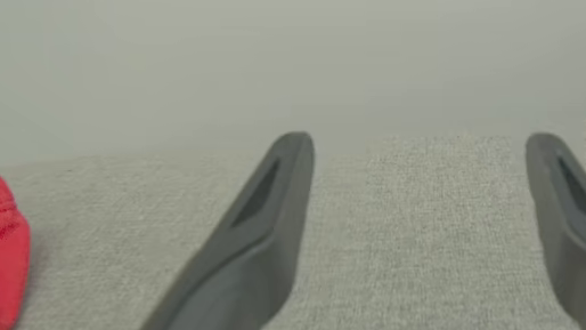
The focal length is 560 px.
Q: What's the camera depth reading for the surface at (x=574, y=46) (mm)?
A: 517
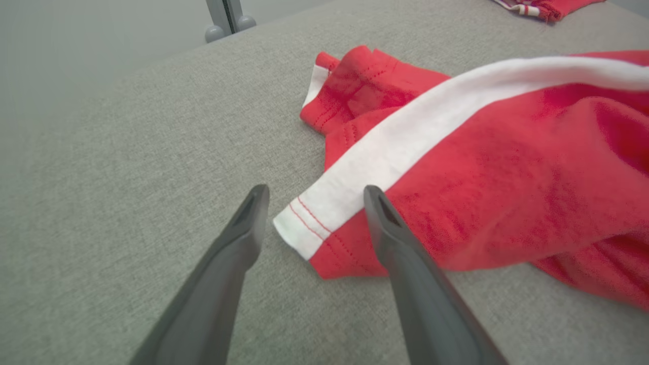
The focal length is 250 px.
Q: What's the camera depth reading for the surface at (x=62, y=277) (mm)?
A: 118
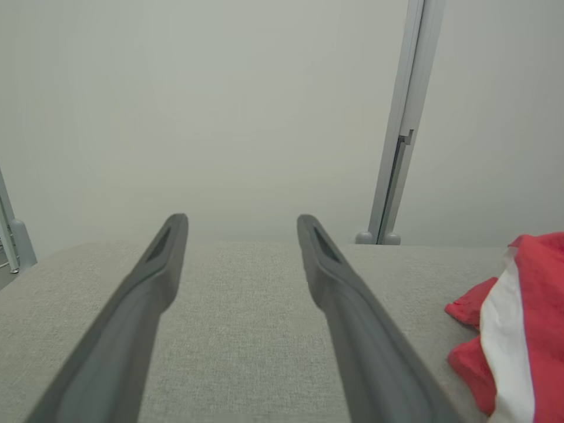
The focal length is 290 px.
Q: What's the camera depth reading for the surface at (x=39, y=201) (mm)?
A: 707
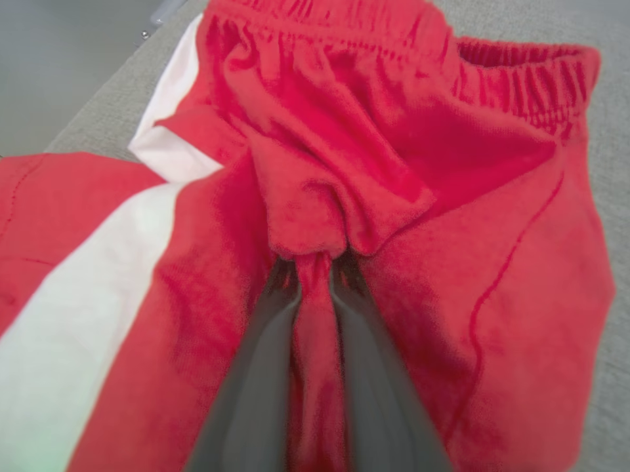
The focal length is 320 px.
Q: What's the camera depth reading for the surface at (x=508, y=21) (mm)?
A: 133
